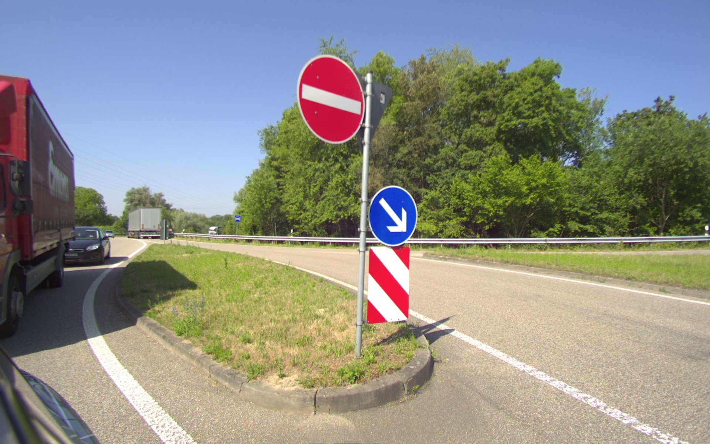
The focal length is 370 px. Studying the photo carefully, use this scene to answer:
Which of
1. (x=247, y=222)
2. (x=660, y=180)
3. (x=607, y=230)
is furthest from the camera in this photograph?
(x=247, y=222)

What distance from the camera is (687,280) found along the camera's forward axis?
310 inches

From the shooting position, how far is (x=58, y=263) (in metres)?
8.70

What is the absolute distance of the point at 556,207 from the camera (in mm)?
27160

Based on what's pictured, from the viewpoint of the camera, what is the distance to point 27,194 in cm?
550

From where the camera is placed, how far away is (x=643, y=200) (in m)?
26.2

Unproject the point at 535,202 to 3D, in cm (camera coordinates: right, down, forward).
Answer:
(1351, -127, 2680)

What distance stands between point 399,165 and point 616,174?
18835mm

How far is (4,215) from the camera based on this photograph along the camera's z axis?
431cm

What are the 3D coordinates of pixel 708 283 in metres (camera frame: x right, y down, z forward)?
(7.24, 1.24, 7.45)

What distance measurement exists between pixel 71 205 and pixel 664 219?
1447 inches

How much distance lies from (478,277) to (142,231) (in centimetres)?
4654

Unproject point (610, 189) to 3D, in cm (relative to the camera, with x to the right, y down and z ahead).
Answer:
(1850, -214, 2614)

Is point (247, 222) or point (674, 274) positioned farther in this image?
point (247, 222)

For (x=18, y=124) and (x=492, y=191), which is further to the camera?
(x=492, y=191)

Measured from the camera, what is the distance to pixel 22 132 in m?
5.37

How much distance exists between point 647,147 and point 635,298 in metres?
26.2

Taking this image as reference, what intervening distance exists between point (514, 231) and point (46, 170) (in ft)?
93.7

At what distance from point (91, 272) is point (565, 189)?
27933mm

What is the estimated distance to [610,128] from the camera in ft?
120

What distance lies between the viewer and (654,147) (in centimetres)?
2552

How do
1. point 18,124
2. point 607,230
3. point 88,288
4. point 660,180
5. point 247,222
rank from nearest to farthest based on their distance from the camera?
point 18,124 < point 88,288 < point 607,230 < point 660,180 < point 247,222

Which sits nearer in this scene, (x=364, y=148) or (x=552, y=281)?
(x=552, y=281)
